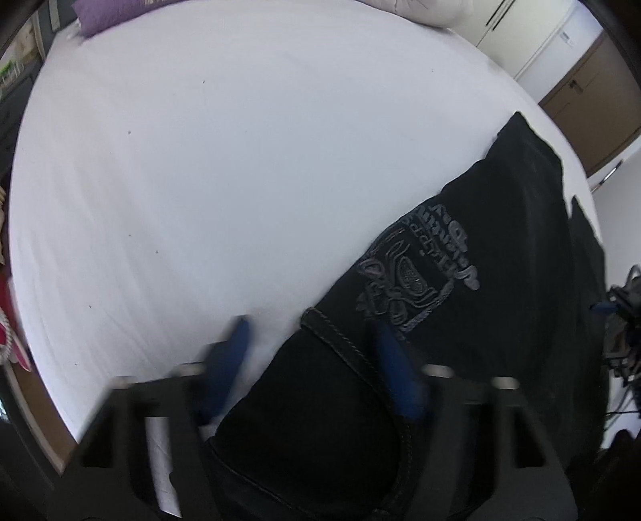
1. How far back from the lens is the grey printed emblem located at 416,273 in meters?
0.152 m.
2. For this image, determine the depth of point 178,79. Use meters.
0.173 m.
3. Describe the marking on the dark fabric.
A grey design with lettering
4. What depth does the camera see point 142,233 at in meters?
0.129 m.
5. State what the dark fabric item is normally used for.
Being worn as clothing
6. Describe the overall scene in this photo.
A wide-angle view looks down on a white, cloth-like surface with a dark piece of clothing lying across its right side. Two blurry black gripper fingers with blue parts reach in from the bottom edge. Part of a purple item shows at the top left, with pale cabinet doors and a brown door at the top right.
7. Camera-wise, point 250,142 or point 246,279, which is closer?
Point 246,279.
